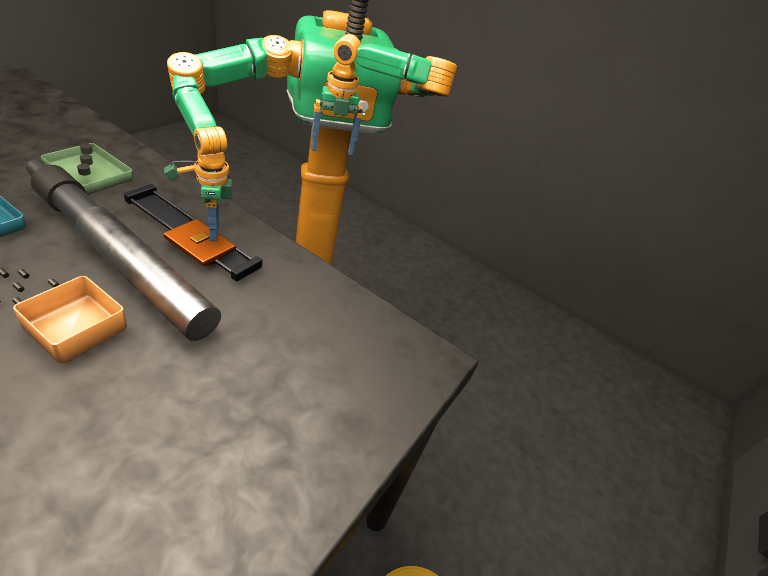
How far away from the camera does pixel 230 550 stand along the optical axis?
0.684 m

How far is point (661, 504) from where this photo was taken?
73.52 inches

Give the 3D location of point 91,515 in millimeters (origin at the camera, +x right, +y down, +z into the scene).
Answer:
(-416, 324, 680)

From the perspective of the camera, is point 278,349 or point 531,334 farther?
point 531,334

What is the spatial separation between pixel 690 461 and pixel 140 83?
3573 millimetres

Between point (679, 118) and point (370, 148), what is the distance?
160.6 centimetres

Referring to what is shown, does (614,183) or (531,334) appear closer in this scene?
(614,183)

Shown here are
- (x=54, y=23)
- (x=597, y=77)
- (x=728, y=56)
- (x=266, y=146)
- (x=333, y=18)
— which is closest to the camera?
(x=333, y=18)

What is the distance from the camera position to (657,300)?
232.9cm

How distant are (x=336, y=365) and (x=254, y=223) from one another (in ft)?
1.638

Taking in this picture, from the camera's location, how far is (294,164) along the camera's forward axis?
126.59 inches

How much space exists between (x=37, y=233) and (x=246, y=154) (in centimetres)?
225.5

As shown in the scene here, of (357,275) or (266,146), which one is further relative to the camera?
(266,146)

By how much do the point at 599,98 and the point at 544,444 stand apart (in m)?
1.494

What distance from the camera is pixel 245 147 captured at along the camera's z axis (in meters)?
3.248

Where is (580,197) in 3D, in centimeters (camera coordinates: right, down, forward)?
(95.1, -43.8, 231.3)

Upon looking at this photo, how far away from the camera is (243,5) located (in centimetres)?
294.9

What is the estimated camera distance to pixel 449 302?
8.191 ft

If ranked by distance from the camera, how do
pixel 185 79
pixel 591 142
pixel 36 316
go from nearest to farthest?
1. pixel 36 316
2. pixel 185 79
3. pixel 591 142

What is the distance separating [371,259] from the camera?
2628 millimetres

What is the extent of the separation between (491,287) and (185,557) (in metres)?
2.215

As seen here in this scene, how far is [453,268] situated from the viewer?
8.932 feet

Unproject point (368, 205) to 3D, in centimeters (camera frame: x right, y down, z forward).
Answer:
(-9.8, -52.3, 302.8)
